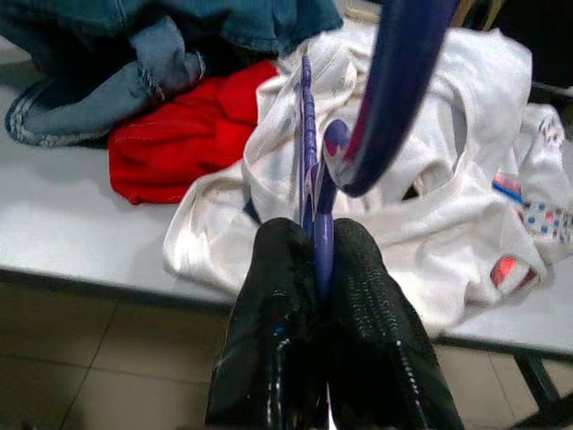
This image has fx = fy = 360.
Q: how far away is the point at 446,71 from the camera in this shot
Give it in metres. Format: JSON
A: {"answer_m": 0.274}
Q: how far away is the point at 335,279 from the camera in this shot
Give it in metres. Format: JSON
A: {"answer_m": 0.069}
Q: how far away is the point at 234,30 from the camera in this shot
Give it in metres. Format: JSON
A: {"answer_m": 0.290}
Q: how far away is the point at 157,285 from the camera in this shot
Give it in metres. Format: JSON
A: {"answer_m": 0.209}
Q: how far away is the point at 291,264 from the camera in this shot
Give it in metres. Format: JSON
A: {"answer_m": 0.070}
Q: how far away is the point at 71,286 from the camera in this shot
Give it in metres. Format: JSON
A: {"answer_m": 0.204}
